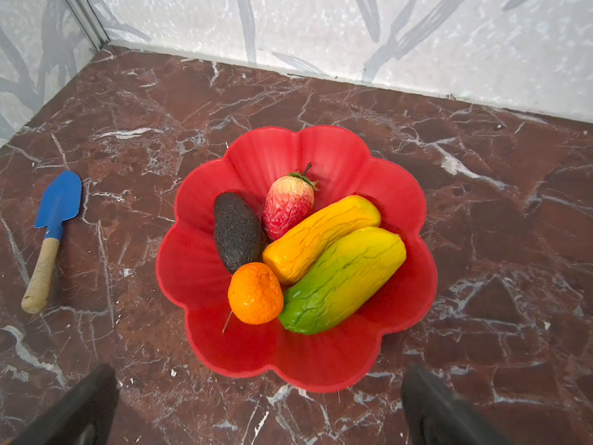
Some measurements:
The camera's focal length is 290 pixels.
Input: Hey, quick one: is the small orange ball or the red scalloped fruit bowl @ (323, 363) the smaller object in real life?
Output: The small orange ball.
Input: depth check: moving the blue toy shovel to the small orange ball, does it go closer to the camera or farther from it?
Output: Closer.
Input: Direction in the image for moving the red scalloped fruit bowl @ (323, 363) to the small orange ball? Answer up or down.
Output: Up.
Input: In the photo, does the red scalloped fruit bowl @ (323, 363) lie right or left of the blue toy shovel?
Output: Right.
